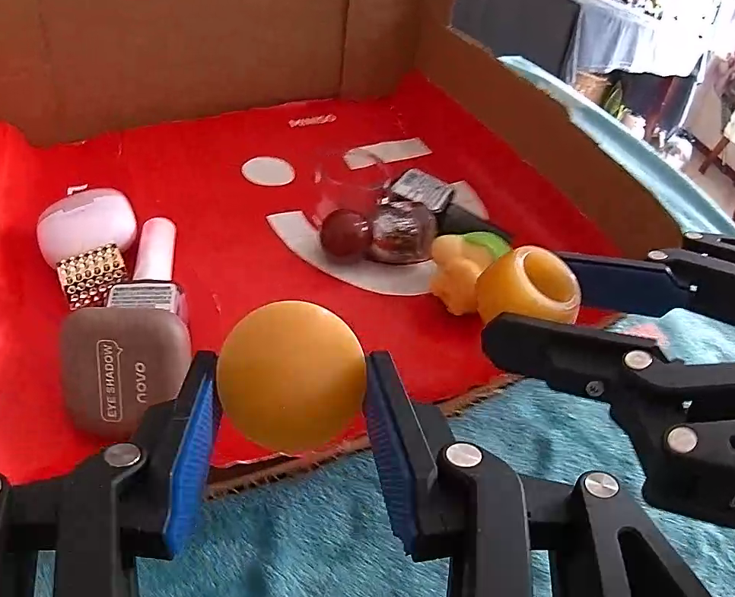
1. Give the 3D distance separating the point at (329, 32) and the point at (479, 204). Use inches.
6
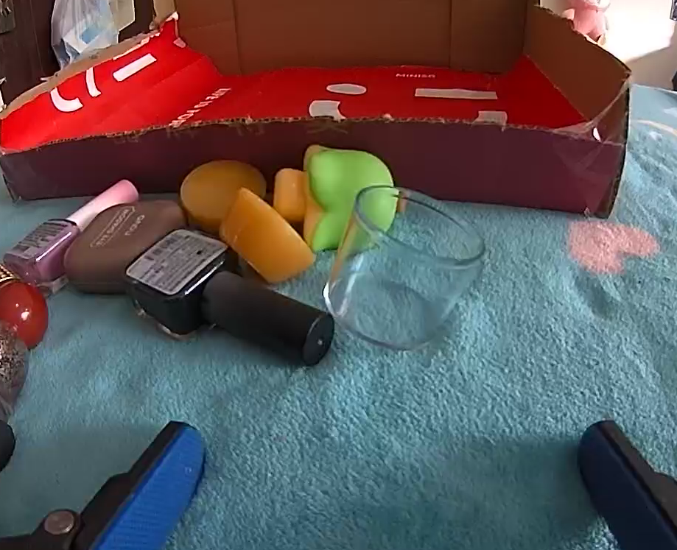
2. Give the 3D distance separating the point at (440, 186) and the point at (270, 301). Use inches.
4
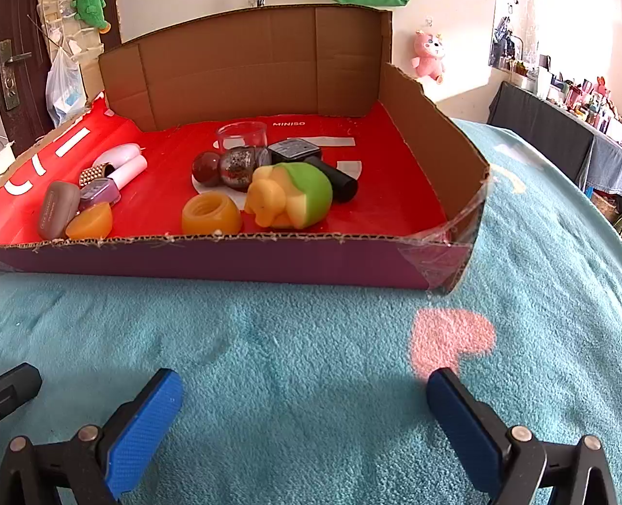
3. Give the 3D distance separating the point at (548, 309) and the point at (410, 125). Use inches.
6
